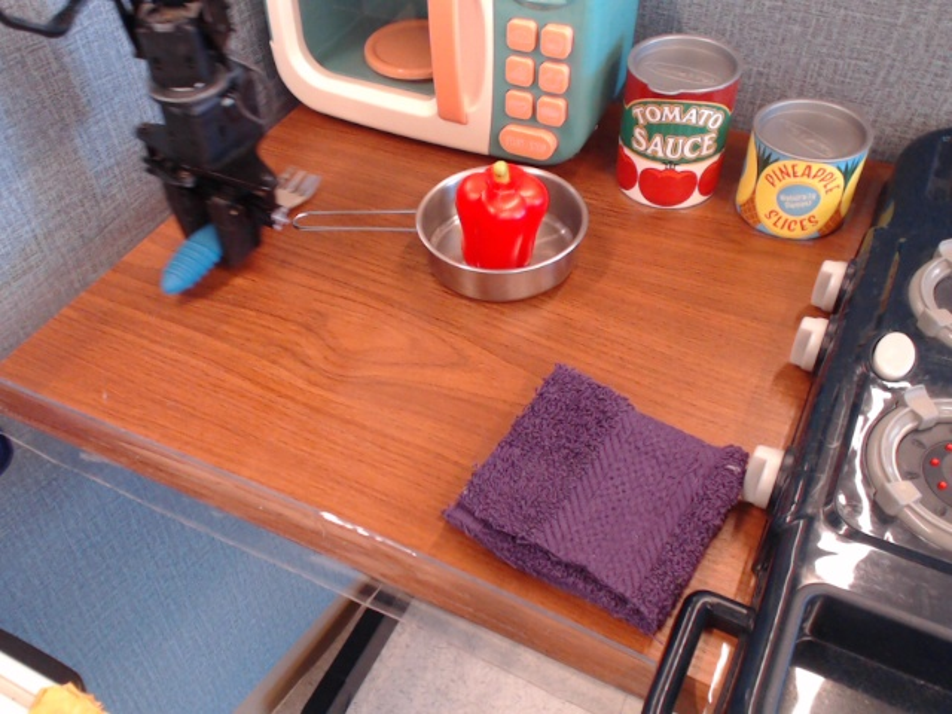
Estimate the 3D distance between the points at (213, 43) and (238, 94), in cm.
3.9
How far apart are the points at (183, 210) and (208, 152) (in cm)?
5.5
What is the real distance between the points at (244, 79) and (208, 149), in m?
0.042
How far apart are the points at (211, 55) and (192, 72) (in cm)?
1.5
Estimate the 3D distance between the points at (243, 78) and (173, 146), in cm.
5.4
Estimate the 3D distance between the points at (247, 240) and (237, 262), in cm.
1.5
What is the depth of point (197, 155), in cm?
48.7
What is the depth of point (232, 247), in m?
0.521
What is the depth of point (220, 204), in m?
0.499
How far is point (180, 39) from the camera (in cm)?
44.2
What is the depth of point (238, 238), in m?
0.515
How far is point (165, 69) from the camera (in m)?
0.453
